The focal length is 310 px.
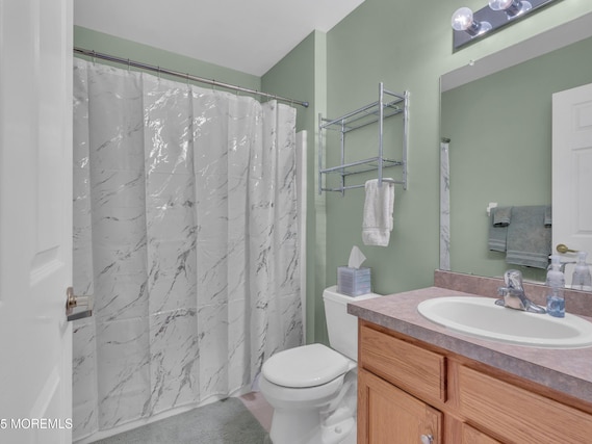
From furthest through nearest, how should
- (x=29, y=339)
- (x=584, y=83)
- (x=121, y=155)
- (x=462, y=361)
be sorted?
(x=121, y=155) > (x=584, y=83) > (x=462, y=361) > (x=29, y=339)

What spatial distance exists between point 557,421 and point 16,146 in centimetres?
106

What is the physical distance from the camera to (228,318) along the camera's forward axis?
2.01 meters

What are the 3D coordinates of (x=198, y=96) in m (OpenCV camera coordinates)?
(-0.60, -0.77, 1.90)

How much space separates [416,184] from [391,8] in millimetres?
977

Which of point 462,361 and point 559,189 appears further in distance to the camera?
point 559,189

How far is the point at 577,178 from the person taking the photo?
3.35 ft

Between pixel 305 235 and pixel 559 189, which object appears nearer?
pixel 559 189

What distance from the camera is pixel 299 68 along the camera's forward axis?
7.53ft

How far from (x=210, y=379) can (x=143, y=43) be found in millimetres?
2363

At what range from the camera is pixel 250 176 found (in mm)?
2063

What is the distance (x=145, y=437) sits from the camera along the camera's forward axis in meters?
1.69

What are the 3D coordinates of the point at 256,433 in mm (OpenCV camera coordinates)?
(-215, 1156, 1701)

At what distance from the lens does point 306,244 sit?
7.46ft

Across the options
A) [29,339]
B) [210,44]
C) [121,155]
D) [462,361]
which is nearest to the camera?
[29,339]

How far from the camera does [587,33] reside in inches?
39.6

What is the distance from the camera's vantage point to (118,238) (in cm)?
172

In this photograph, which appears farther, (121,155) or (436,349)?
(121,155)

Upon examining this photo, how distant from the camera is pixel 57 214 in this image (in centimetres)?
62

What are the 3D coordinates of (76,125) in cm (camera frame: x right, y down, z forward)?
(-110, -49, 158)

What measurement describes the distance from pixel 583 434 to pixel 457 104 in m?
1.22

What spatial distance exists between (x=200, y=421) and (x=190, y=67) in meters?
2.46

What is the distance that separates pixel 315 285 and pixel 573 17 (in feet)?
6.00
